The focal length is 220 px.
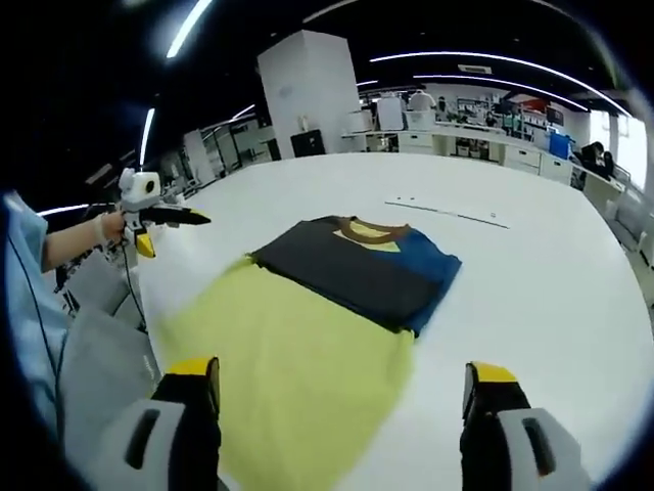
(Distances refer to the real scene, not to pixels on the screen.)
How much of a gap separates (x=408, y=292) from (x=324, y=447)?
19.6 cm

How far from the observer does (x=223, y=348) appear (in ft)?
0.782

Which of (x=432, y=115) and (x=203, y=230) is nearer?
(x=203, y=230)

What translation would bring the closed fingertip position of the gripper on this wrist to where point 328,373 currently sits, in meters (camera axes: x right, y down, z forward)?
(-0.023, 0.057, 0.070)

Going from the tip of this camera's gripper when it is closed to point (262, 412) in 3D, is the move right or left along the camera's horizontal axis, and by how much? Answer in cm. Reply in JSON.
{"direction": "left", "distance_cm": 8.9}

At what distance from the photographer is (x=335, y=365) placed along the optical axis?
20.4 cm

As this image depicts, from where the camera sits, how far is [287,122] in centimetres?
252.9

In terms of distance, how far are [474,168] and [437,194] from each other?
0.378m

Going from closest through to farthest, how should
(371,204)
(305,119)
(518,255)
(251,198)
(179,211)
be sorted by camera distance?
(518,255) → (179,211) → (371,204) → (251,198) → (305,119)

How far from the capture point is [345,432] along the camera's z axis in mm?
146

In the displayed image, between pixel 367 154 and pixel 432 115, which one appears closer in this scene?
pixel 367 154

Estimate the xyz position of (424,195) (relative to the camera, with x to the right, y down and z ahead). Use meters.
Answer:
(0.213, -0.168, 0.495)

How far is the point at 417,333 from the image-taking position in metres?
0.206

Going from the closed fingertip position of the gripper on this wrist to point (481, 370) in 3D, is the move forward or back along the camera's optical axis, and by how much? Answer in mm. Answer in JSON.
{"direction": "back", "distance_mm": 49}

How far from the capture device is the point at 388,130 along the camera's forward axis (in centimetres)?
206.2

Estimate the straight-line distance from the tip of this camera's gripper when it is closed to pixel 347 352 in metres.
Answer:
0.096

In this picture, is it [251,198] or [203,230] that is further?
[251,198]

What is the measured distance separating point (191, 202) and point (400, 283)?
140.6 centimetres

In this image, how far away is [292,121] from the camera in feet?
8.157

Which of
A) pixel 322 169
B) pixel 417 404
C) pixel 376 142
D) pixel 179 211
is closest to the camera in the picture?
pixel 417 404

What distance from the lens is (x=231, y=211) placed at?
69.3 cm

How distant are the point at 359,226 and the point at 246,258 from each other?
22.9 cm

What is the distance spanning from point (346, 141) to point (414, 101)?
6.915 feet

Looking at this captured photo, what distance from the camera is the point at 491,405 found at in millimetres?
54

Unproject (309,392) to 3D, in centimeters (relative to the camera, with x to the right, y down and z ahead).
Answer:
(-3.0, 12.7, 18.3)

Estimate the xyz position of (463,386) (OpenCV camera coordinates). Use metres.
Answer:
(0.118, 0.117, 0.156)

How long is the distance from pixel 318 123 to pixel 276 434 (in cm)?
298.1
